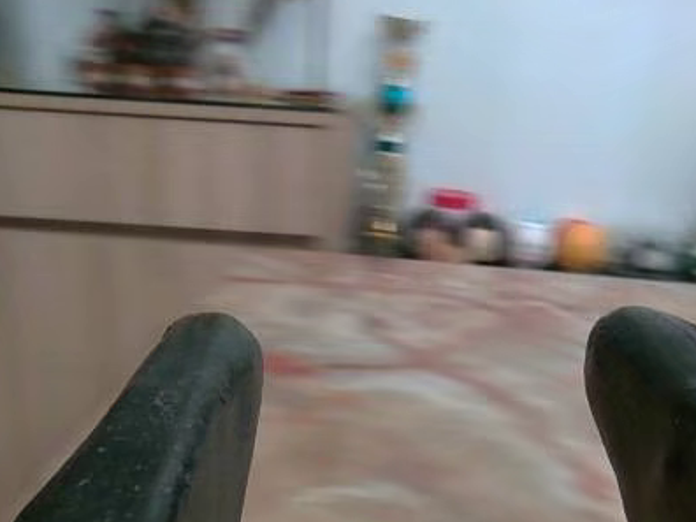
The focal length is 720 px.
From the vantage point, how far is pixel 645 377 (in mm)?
87

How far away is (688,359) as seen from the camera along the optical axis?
0.084m

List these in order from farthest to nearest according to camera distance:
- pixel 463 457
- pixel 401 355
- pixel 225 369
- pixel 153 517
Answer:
pixel 401 355 > pixel 463 457 > pixel 225 369 > pixel 153 517

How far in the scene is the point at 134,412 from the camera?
7.3 cm

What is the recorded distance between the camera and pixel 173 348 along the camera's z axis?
3.51 inches

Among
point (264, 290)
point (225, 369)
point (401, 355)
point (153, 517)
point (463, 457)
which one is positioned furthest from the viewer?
point (264, 290)

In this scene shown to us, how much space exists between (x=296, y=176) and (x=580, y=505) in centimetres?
68.3

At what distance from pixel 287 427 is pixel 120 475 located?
1.372ft

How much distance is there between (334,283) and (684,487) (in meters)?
0.750

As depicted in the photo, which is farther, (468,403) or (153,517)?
(468,403)

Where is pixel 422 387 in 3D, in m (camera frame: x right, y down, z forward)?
(0.057, 0.098, 0.542)

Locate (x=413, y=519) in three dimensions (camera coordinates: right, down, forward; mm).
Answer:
(35, 140, 375)

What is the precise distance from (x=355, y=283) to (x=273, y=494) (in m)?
0.446

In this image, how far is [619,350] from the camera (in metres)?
0.097

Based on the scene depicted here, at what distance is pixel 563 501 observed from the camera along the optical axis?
15.65 inches

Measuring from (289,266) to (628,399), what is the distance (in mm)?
771

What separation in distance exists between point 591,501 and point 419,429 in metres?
0.123

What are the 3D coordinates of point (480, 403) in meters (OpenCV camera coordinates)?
(0.098, 0.106, 0.519)

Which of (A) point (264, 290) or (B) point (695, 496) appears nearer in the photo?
(B) point (695, 496)

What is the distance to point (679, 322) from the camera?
0.095 metres

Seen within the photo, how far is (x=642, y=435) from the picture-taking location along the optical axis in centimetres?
8.5

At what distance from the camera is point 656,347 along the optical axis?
0.090 meters
